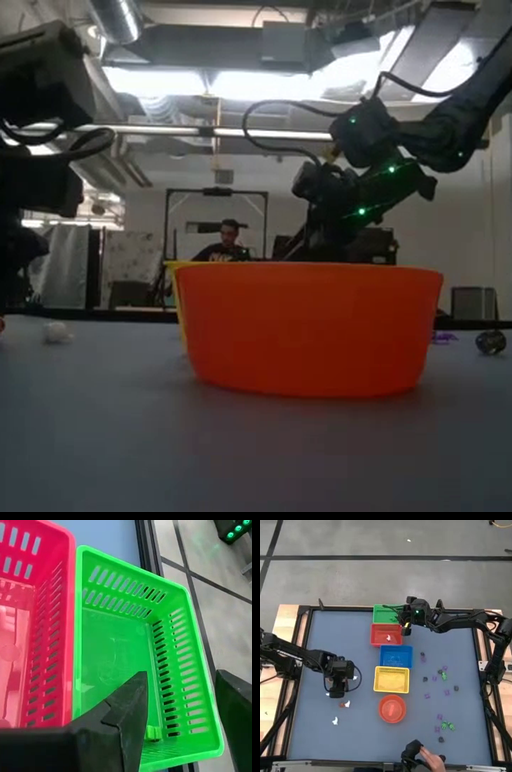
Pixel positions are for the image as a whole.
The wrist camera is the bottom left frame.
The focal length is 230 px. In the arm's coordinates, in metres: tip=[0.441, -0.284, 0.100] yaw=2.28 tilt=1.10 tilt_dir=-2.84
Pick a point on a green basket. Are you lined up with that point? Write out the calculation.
Green basket: at (123, 653)
Spot straight below the gripper: (92, 725)
Error right in the picture ≈ 0.019 m
Error up in the picture ≈ 0.070 m
Picture right, in the arm's axes = (cos(yaw), sin(yaw)) = (cos(2.28), sin(2.28)) = (-0.651, 0.759)
Picture up, in the arm's axes = (-sin(yaw), cos(yaw)) = (-0.759, -0.651)
Move = error right · picture right + error up · picture up = 0.019 · (-0.651, 0.759) + 0.070 · (-0.759, -0.651) = (-0.065, -0.031) m
Goal = tip + move = (0.441, -0.284) + (-0.065, -0.031) = (0.376, -0.315) m
Length of the move = √((-0.065)² + (-0.031)²) = 0.072 m
Lined up (within 0.02 m)? 0.072 ≥ 0.02, so no
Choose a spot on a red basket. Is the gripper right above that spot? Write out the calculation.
Red basket: at (4, 625)
Spot straight below the gripper: (92, 725)
Error right in the picture ≈ -0.077 m
Error up in the picture ≈ 0.057 m
Picture right, in the arm's axes = (cos(yaw), sin(yaw)) = (cos(2.28), sin(2.28)) = (-0.651, 0.759)
Picture up, in the arm's axes = (-sin(yaw), cos(yaw)) = (-0.759, -0.651)
Move = error right · picture right + error up · picture up = -0.077 · (-0.651, 0.759) + 0.057 · (-0.759, -0.651) = (0.007, -0.096) m
Goal = tip + move = (0.441, -0.284) + (0.007, -0.096) = (0.448, -0.380) m
Length of the move = √(0.007² + (-0.096)²) = 0.096 m
Lined up (within 0.02 m)? 0.096 ≥ 0.02, so no
